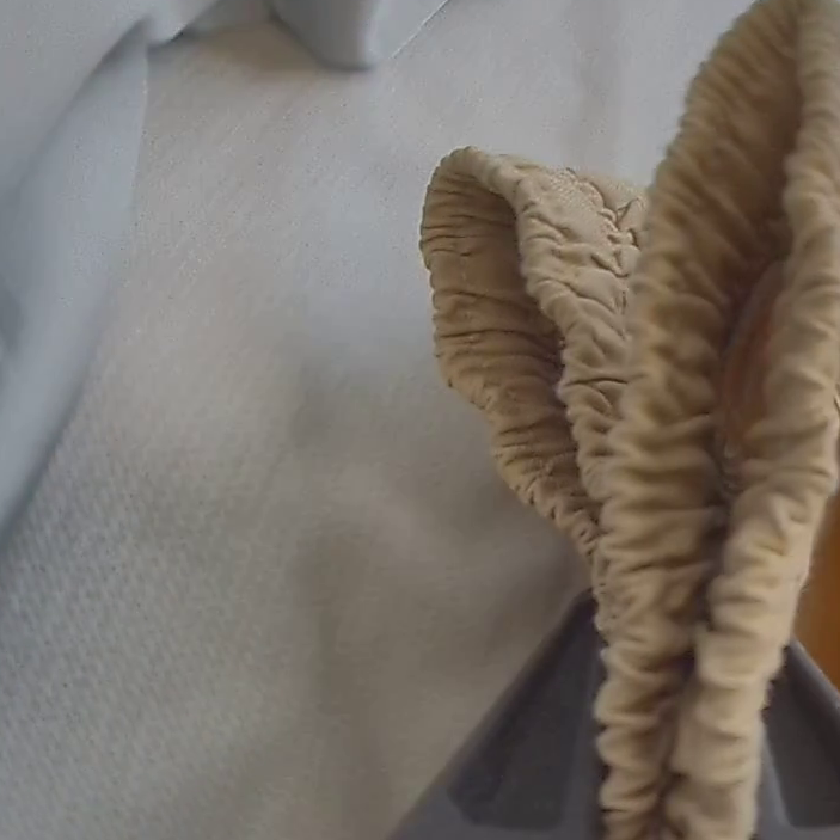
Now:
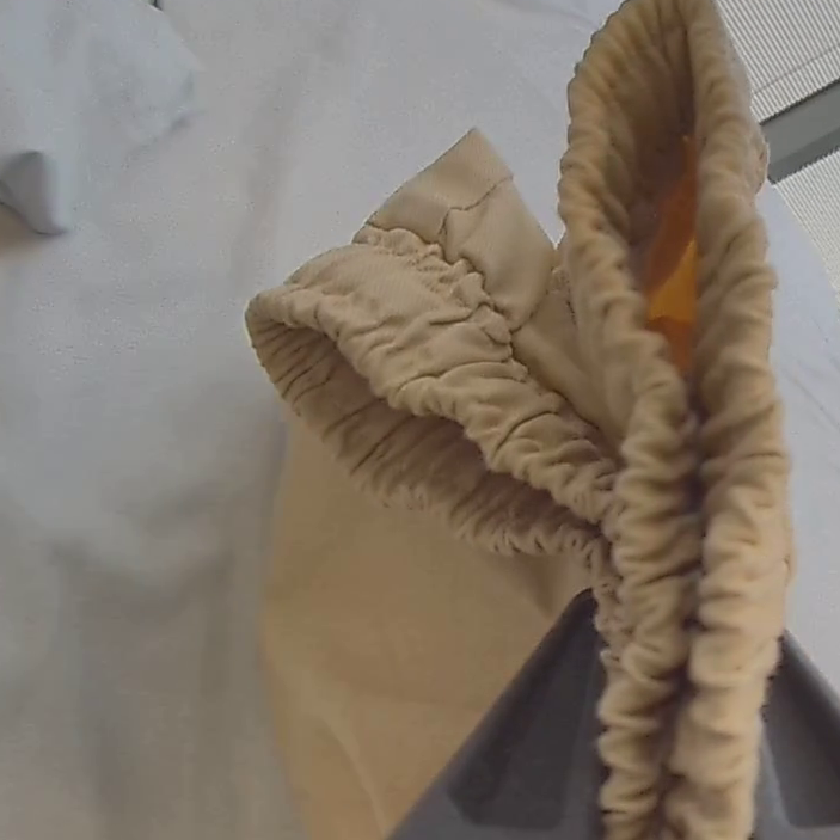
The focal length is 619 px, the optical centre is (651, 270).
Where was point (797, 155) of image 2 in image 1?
out of view
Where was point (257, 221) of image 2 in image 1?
[590, 118]
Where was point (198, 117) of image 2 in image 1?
out of view
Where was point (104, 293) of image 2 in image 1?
[417, 157]
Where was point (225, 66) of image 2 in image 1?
out of view
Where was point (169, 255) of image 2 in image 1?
[497, 130]
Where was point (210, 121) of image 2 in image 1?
out of view
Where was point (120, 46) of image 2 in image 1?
out of view
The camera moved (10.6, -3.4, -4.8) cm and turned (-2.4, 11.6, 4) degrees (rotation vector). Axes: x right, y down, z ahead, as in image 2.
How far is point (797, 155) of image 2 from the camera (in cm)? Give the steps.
Match in image 1: out of view, so can't triangulate
Depth ≈ 150.2 cm
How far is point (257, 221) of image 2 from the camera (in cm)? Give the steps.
Match in image 1: (590, 118)
Lens distortion: too large to triangulate
Depth ≈ 23.9 cm
